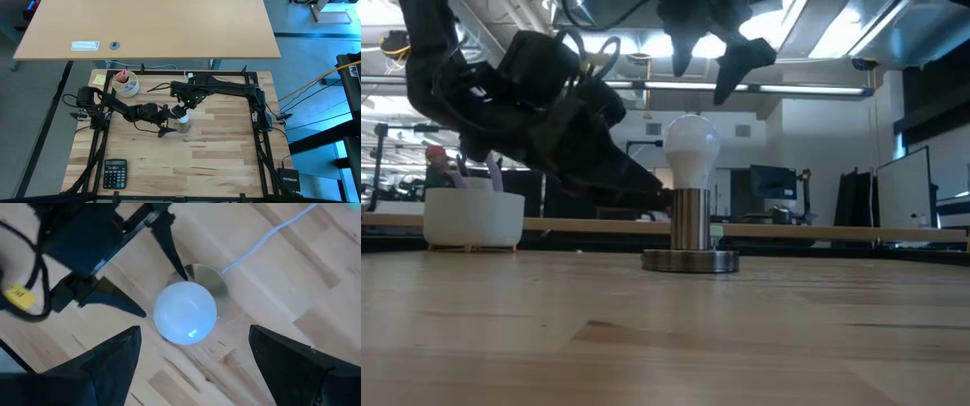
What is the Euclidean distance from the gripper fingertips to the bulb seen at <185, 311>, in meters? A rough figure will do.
0.06 metres
